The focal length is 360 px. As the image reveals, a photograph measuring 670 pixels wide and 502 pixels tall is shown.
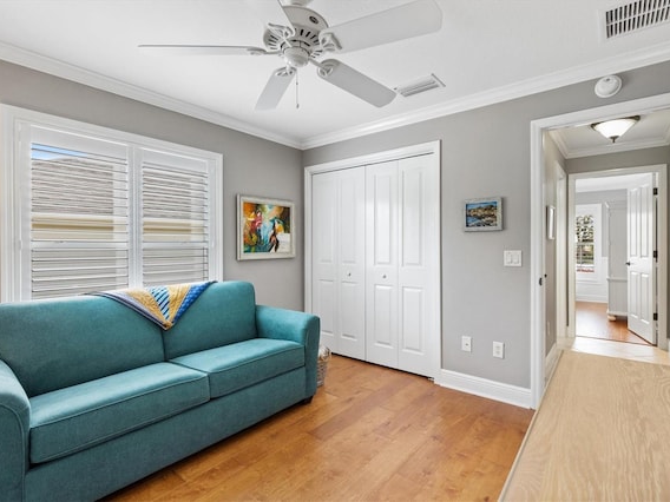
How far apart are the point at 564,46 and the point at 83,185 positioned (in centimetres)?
332

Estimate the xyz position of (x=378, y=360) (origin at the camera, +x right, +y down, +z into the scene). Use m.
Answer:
(0.45, 1.13, 3.71)

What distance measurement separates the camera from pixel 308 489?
6.04ft

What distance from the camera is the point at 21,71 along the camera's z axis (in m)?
2.38

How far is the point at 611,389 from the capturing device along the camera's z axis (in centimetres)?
107

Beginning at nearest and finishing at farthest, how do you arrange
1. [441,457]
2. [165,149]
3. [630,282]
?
[441,457], [165,149], [630,282]

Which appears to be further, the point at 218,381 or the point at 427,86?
the point at 427,86

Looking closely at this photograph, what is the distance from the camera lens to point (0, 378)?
1618 millimetres

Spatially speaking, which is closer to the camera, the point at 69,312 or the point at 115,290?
the point at 69,312

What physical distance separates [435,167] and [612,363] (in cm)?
222

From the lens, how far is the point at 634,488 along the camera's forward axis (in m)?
0.64

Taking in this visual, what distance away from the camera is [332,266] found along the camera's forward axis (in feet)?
13.4

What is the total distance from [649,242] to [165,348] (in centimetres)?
520

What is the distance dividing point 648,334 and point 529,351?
2845 mm

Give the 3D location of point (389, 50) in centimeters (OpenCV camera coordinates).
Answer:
(35, -126, 224)

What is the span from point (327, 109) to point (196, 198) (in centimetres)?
142

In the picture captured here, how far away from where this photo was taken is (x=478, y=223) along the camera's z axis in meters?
2.92

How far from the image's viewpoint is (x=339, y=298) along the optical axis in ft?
13.3

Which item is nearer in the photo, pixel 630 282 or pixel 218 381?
pixel 218 381

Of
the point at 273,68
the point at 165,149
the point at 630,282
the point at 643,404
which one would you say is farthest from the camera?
the point at 630,282

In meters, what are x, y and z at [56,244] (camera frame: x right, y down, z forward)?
(-1.87, -0.04, 2.51)

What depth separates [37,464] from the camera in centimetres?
160

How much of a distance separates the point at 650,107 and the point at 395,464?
8.87ft
